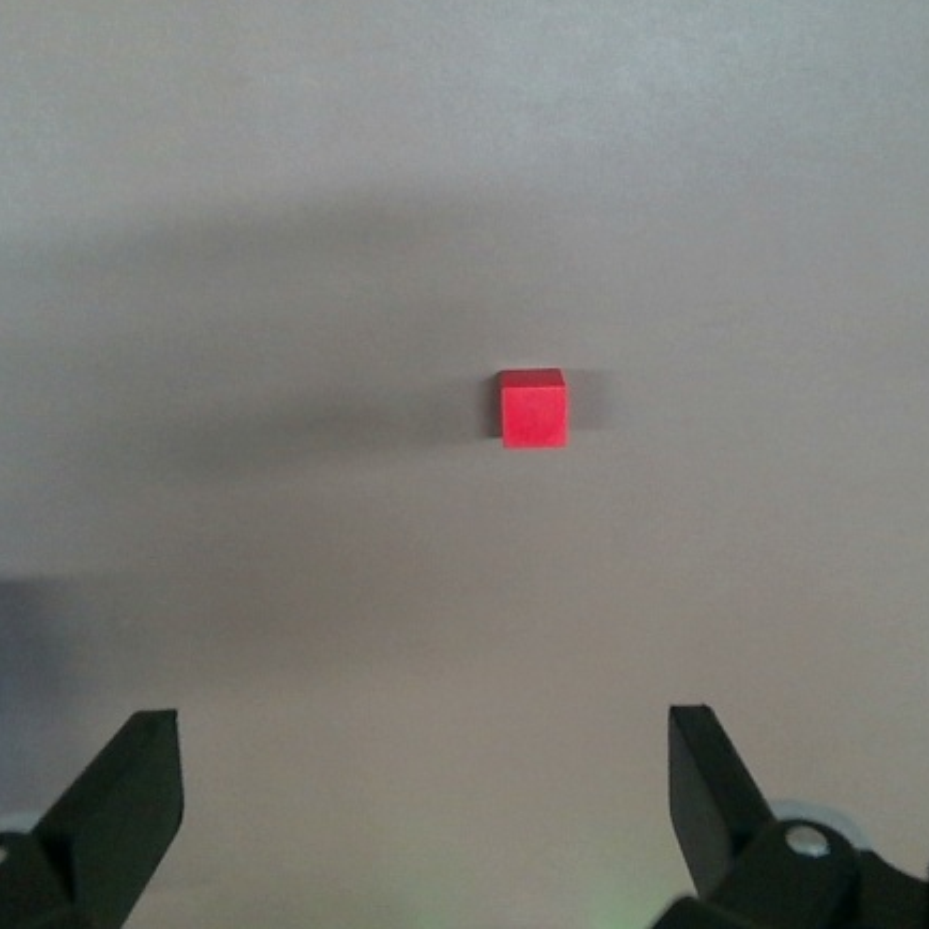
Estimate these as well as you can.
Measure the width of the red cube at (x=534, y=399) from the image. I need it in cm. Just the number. 3.7
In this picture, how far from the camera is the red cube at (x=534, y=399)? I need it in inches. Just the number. 17.7
